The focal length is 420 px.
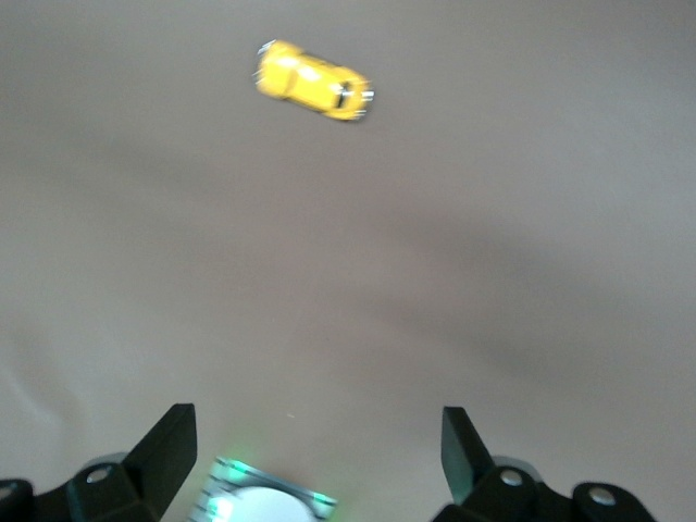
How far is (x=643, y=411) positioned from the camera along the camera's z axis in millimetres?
536

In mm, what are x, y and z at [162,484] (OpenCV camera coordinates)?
(-55, 65, 123)

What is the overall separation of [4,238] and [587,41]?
68.4cm

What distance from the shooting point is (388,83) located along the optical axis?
0.42m

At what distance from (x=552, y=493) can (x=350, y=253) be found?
1.281 feet

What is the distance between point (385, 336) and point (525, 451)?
265 millimetres

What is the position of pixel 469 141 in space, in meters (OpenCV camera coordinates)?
(0.122, -0.124, 0.432)

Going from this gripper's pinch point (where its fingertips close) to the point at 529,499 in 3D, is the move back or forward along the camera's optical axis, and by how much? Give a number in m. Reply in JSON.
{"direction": "back", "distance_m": 0.067}

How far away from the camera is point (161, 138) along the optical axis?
45.5 cm

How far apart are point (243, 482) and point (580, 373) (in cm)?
51.3

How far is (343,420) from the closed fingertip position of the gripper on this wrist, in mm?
446

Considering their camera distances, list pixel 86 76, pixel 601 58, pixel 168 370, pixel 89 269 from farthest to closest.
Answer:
pixel 168 370 > pixel 89 269 > pixel 86 76 > pixel 601 58

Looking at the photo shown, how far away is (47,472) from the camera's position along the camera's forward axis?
2.207 feet

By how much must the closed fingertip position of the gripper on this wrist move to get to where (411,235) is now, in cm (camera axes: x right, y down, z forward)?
(7.9, -9.0, 30.9)

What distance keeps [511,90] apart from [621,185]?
0.508 ft

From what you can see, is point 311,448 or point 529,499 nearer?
point 529,499

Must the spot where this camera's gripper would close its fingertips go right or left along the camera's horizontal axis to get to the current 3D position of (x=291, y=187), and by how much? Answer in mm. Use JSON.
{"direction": "left", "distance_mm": 54}

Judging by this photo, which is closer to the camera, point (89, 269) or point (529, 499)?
point (529, 499)

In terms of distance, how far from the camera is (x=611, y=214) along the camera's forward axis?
0.45 meters

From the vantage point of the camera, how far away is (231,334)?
0.54 metres

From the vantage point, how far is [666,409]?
532 mm

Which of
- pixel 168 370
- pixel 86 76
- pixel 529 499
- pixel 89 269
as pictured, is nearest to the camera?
pixel 529 499

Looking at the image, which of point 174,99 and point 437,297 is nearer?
point 174,99

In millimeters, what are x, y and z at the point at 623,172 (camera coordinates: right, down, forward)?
(282, -93, 430)

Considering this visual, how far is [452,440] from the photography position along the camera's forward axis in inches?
5.16

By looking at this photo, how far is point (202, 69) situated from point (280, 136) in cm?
10.1

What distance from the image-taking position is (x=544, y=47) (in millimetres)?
394
